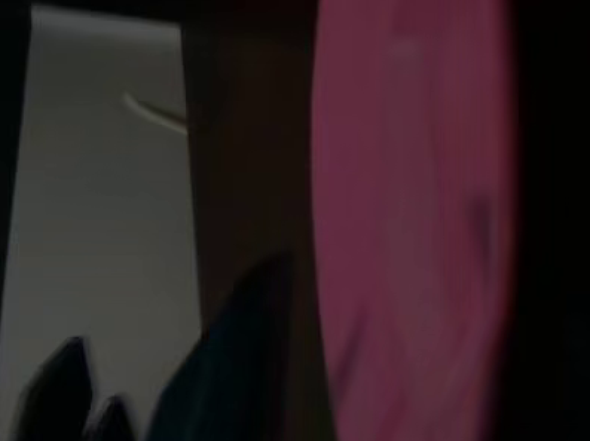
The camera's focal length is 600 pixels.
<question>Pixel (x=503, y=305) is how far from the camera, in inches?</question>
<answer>3.2</answer>
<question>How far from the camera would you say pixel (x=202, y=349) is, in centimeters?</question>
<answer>7.6</answer>
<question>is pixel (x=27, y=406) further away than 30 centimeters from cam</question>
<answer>no</answer>
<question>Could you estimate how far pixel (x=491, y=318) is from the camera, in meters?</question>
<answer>0.082</answer>
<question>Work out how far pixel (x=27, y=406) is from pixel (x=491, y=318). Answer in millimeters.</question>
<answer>224</answer>
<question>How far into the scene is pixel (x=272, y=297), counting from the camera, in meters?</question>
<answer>0.088</answer>
